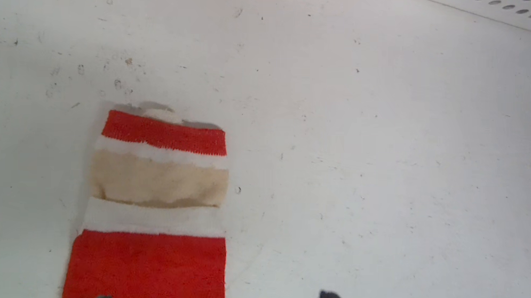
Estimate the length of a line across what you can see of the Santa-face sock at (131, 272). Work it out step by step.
Physical size ≈ 8.0 cm
Opposite edges: (67, 272), (223, 274)
Size in pixels = √((223 − 67)² + (274 − 272)²) = 156 px
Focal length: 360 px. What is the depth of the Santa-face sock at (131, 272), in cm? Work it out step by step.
Depth = focal length × physical size / size in pixels = 360 × 8.0 / 156 = 18.5 cm
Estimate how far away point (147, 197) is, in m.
0.194
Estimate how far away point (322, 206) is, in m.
0.229
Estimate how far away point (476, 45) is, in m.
0.305
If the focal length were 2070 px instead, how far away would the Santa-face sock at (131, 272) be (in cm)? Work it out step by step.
Depth = focal length × physical size / size in pixels = 2070 × 8.0 / 156 = 106.2 cm
